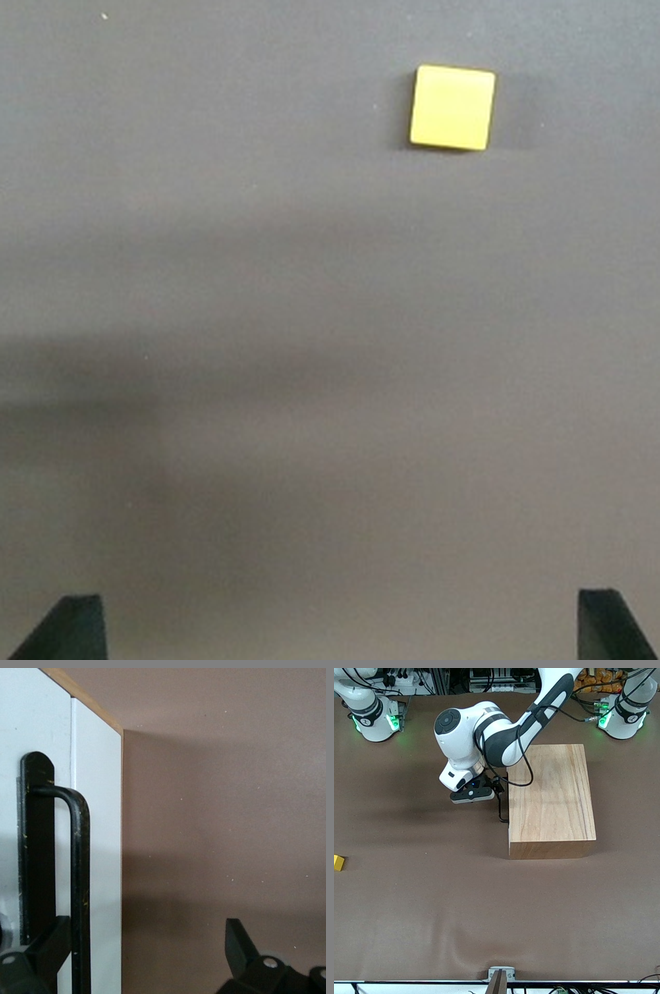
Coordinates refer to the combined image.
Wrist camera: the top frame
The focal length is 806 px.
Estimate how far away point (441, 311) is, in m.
0.61
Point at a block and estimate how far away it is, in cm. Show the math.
Position in the image: (453, 109)
Edge pixels: (411, 103), (490, 112)
Apparent span = sqrt((490 - 411)^2 + (112 - 103)^2) = 80 px
Actual span: about 5.1 cm
Distance from the camera = focal length * actual span / apparent span = 806 * 5.1 / 80 = 51.4 cm
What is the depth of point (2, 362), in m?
0.63
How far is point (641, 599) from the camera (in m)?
0.67
